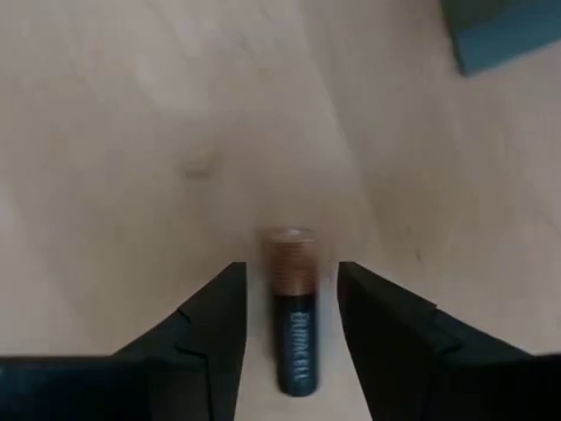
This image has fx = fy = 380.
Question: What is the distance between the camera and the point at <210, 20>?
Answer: 9.7 cm

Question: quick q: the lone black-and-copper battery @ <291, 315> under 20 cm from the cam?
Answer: yep

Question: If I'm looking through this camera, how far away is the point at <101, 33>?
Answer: 9.4 cm

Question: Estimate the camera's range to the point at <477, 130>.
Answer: 11.1 cm

